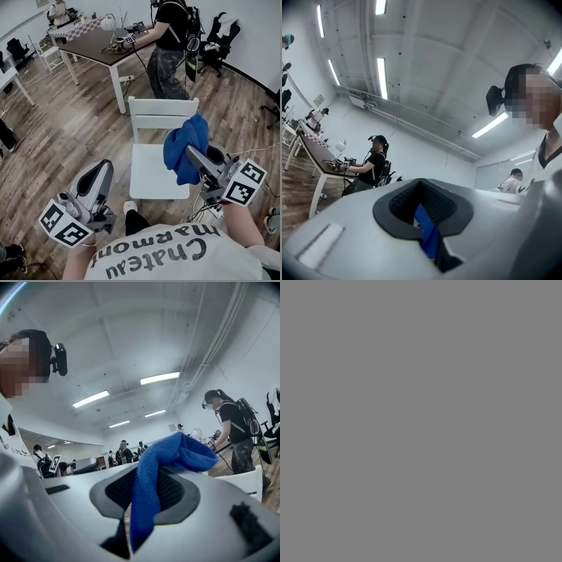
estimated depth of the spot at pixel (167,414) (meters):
5.80
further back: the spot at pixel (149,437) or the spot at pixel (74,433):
spot at pixel (149,437)
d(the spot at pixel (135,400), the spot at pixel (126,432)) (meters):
2.61
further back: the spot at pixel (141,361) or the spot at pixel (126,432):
spot at pixel (126,432)
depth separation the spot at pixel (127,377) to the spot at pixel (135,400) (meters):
1.21
